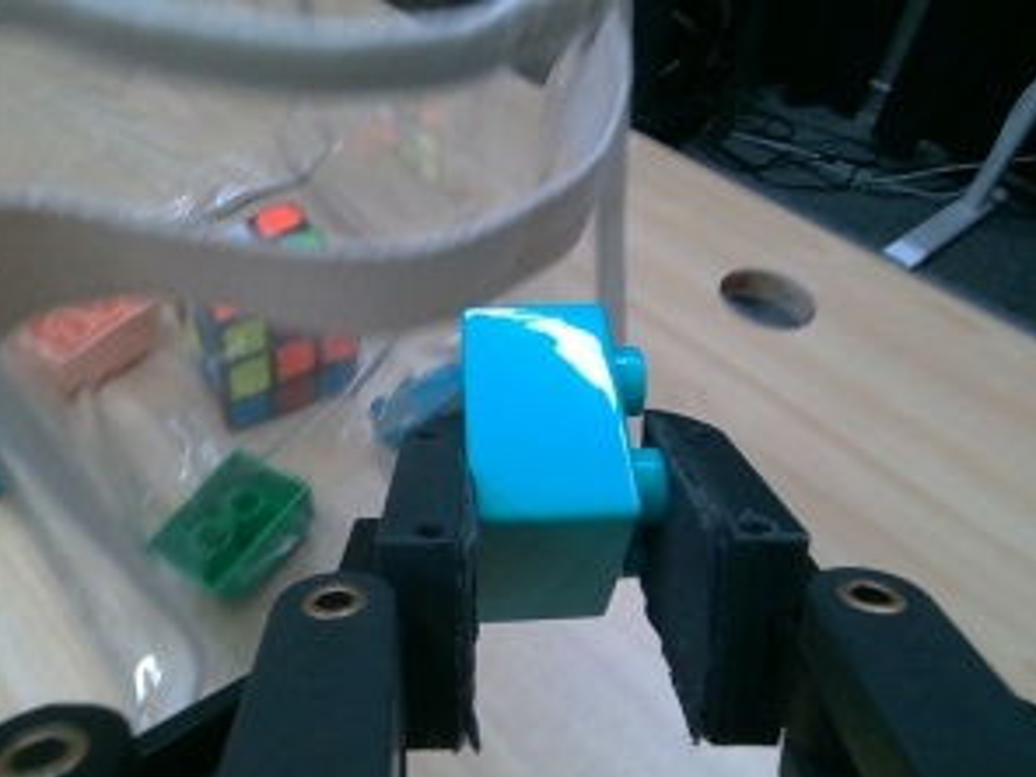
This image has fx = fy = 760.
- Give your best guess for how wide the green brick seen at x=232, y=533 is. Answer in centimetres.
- Looks like 4.5 cm.
